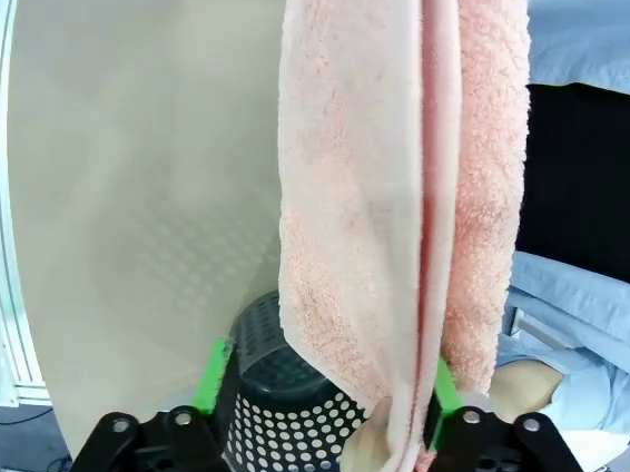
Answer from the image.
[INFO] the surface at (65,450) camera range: 57.7 in
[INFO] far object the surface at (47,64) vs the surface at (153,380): the surface at (153,380)
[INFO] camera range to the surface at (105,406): 20.6 in
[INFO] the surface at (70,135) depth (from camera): 17.2 in
